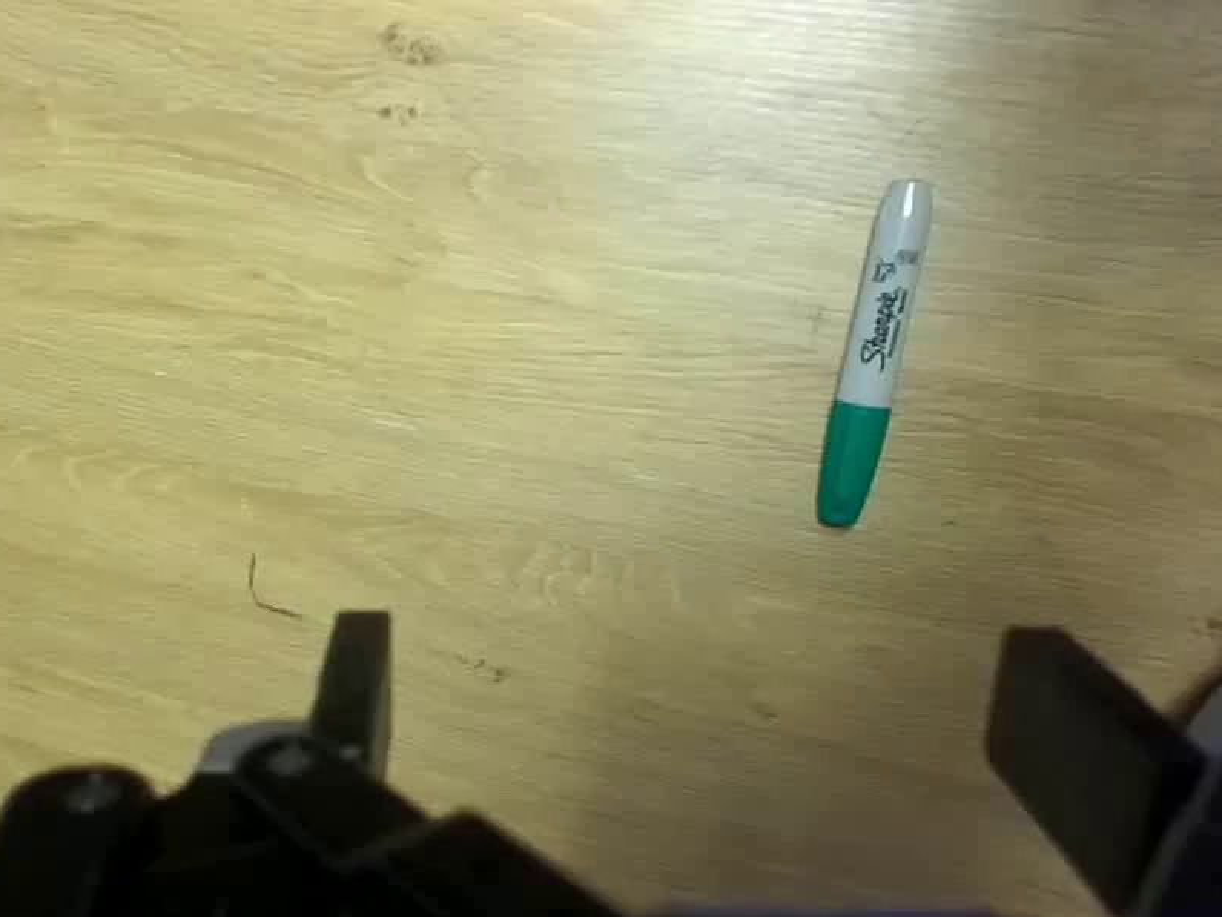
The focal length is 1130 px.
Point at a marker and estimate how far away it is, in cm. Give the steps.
Position in the image: (883, 309)
Opposite edges: (835, 528), (911, 180)
Size in pixels = √((911 - 835)² + (528 - 180)²) = 356 px
Physical size ≈ 14.0 cm
Distance from the camera = focal length · physical size / size in pixels = 1130 · 14.0 / 356 = 44.4 cm
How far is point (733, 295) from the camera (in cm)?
46.3
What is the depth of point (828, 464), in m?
0.468
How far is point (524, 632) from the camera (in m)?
0.533
